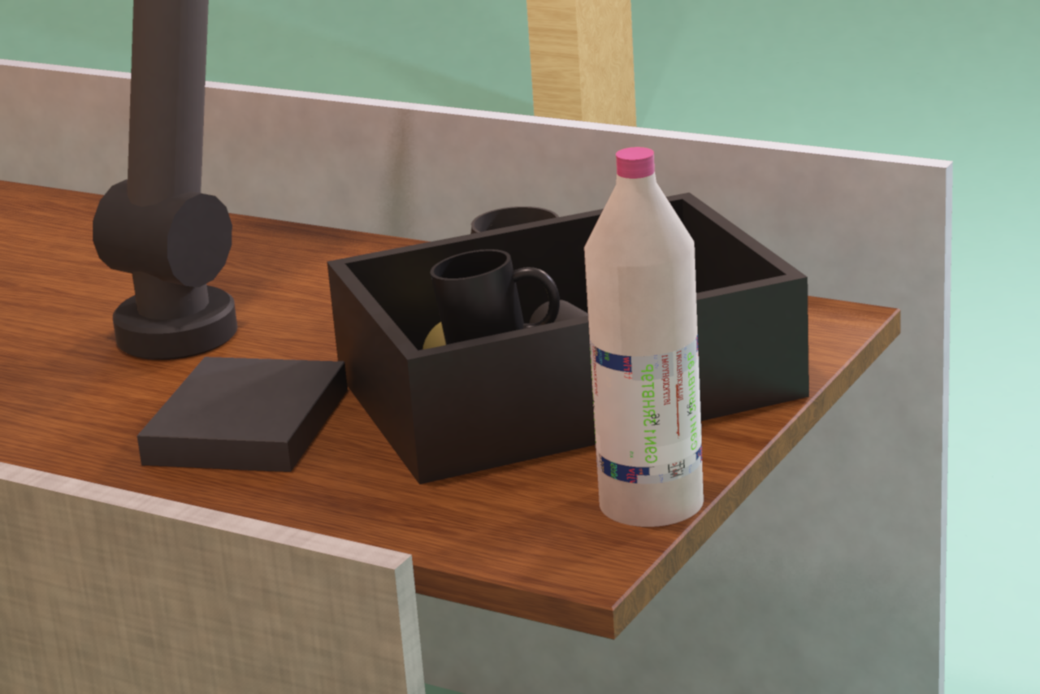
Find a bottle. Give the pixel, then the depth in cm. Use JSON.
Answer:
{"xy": [644, 352], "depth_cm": 171.3}

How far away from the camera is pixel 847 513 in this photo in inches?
94.95

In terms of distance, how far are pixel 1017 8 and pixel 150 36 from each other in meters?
3.99

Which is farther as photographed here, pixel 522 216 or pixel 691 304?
pixel 522 216

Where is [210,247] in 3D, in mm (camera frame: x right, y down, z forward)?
(-311, -100, 2156)

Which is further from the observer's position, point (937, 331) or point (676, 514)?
point (937, 331)

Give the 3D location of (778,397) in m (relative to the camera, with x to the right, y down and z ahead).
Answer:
(0.238, 0.047, 1.972)

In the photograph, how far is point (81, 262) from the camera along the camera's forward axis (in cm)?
243.5

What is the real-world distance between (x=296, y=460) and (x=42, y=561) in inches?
17.36

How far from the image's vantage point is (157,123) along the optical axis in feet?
6.92

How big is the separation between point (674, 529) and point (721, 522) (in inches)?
2.92

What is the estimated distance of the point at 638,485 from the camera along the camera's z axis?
1.76 meters

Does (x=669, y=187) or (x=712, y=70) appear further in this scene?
(x=712, y=70)

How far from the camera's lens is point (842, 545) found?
243.2 centimetres

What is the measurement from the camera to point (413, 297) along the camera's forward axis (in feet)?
6.83

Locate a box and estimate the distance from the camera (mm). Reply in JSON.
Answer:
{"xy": [244, 414], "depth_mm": 1956}

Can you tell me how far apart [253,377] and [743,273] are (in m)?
0.48

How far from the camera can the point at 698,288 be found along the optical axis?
2152mm

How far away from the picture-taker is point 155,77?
210.0 cm
